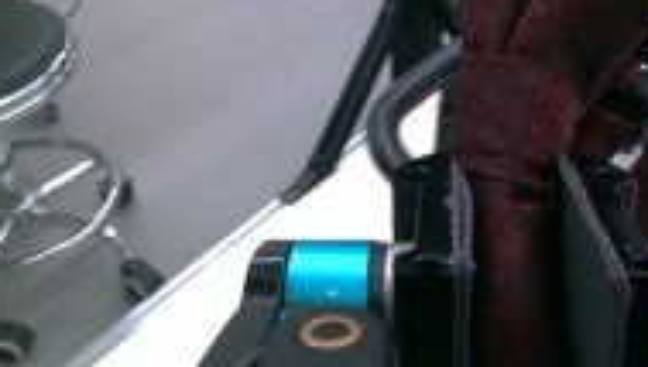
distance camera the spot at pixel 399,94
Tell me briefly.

Maybe 0.6 feet.

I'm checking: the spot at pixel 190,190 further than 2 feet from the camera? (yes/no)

Yes.

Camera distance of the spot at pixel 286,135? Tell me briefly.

It's about 5.2 feet away.

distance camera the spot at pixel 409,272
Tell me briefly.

Close to 0.3 feet.

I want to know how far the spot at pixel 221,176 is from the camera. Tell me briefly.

Estimated at 5.0 feet.

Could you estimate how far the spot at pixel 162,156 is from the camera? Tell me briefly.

Close to 5.1 feet.

